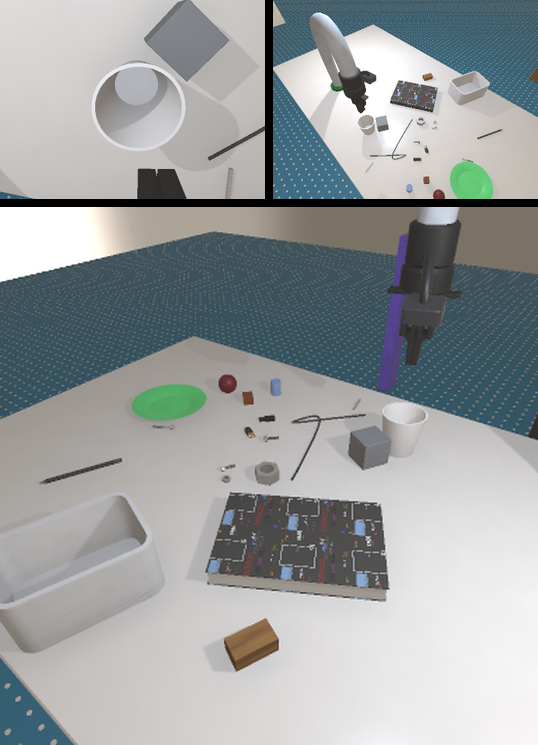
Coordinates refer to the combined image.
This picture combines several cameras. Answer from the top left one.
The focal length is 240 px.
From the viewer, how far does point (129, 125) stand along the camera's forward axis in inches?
9.57

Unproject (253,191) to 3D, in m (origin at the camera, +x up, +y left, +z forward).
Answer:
(-0.114, -0.153, 0.324)

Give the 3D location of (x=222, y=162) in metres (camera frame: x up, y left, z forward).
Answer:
(-0.076, -0.110, 0.311)

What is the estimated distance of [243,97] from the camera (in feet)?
0.927

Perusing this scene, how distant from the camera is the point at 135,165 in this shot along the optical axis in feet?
1.023

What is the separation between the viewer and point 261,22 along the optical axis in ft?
0.836

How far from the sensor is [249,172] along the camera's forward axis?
31.5 cm

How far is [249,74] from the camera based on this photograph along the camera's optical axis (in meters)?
0.274

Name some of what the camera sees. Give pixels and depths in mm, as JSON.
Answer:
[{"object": "block", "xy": [185, 39], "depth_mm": 210}, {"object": "cup", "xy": [138, 107], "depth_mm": 277}]

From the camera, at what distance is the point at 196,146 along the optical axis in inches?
11.93

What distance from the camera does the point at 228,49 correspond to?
0.264 meters
